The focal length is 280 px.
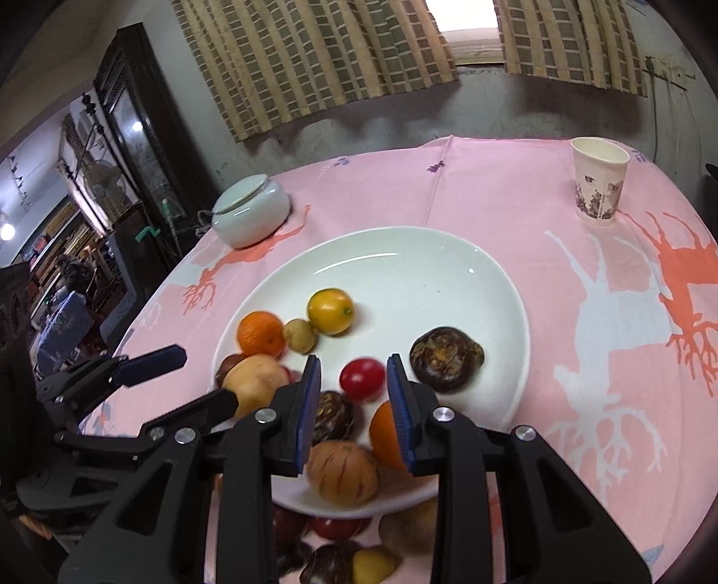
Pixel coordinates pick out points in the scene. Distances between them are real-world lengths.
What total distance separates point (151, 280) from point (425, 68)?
198.2cm

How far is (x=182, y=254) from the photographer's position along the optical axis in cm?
143.9

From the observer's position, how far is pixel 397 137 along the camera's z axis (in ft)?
2.824

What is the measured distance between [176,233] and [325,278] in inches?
59.58

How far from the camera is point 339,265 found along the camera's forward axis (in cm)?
28.5

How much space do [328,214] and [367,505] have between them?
1.161 ft

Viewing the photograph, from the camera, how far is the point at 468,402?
15.7cm

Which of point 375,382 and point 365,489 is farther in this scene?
point 375,382

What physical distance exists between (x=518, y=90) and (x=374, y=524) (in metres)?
1.004

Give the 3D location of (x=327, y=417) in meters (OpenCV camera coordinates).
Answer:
(-0.017, 0.077, 0.159)

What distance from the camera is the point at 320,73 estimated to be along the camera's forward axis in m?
0.649

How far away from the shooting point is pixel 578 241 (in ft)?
0.673

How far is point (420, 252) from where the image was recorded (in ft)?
0.826

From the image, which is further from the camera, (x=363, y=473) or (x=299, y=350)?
(x=299, y=350)

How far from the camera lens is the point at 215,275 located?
1.310ft

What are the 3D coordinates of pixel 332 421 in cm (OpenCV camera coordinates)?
(-1.4, 7.8, 15.6)

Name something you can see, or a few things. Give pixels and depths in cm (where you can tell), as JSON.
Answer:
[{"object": "paper cup", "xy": [599, 180]}, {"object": "dark passion fruit", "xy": [446, 352], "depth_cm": 16.0}, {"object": "white plate", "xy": [404, 256], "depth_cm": 26.0}, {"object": "large tan round fruit", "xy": [253, 384], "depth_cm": 14.8}, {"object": "small red tomato", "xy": [361, 379], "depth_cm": 17.3}]
